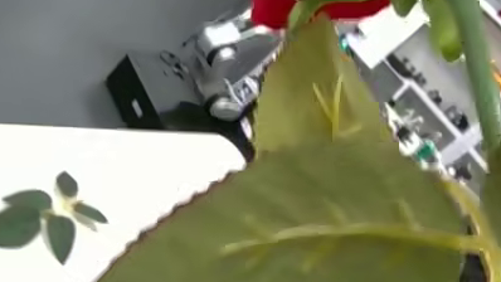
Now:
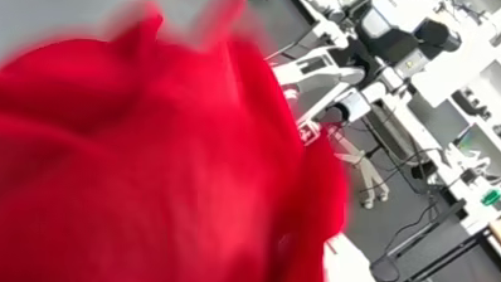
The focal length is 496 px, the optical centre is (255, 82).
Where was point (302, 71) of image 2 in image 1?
[240, 31]
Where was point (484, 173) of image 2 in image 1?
[417, 130]
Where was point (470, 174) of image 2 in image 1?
[404, 131]
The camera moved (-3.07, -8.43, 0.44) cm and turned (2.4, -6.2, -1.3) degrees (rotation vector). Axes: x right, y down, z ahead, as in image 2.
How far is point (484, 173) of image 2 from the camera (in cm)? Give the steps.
Match in image 1: (417, 130)
Lens distortion: small
With the camera's turn undone = (417, 130) rotated by (-2.4, 6.2, 1.3) degrees = (478, 158)
Disparity in y = 158 - 173 = -15 px
Pixels from centre = 158 - 82 = 76 px
Depth = (focal length * move down - pixels from centre * move ahead) / disparity = (496 * (-8.43) - 76 * 0.44) / (-15) = (-4181.28 - 33.44) / (-15) = -4214.72 / (-15) = 281.0 cm
